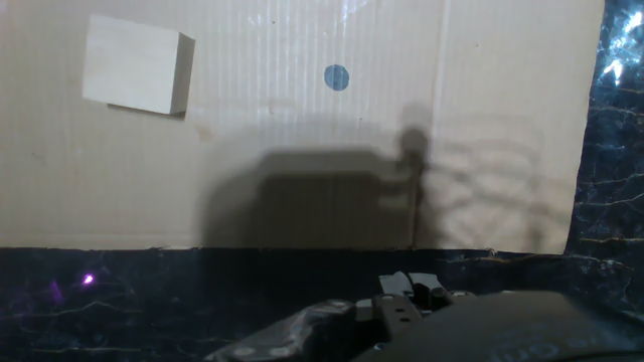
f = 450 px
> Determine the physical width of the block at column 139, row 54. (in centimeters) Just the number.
7.3
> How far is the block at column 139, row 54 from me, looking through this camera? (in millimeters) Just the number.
313
